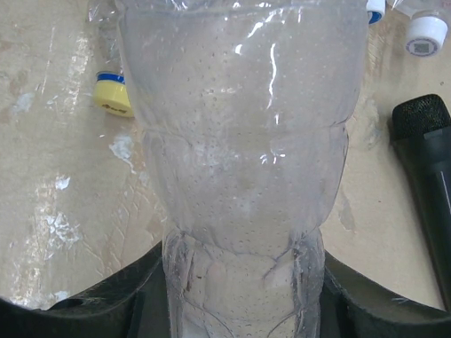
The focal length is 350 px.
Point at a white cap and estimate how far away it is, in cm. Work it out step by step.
Position in the image: (427, 32)
Edge pixels: (425, 55), (428, 16)
Apparent size = √((428 - 425)² + (55 - 16)²) = 39 px
Real size ≈ 3.0 cm
Depth = focal length · real size / apparent size = 350 · 3.0 / 39 = 26.9 cm
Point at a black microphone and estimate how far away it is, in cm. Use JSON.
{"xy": [423, 125], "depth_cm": 27.6}
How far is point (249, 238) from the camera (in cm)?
7.6
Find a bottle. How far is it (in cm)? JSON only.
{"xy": [243, 67], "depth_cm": 6.3}
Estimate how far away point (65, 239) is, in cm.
23.5
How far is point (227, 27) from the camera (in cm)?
6.1
